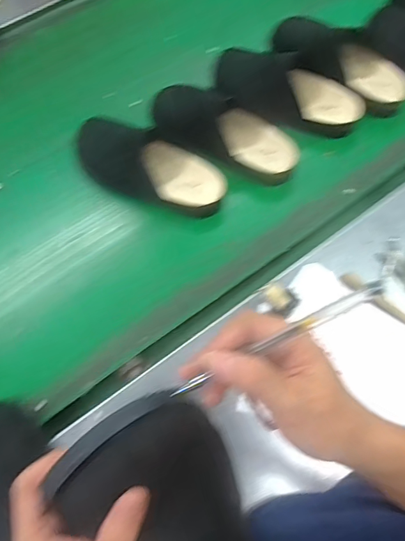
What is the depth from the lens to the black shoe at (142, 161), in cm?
68.9
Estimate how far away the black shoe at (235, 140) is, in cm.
71.4
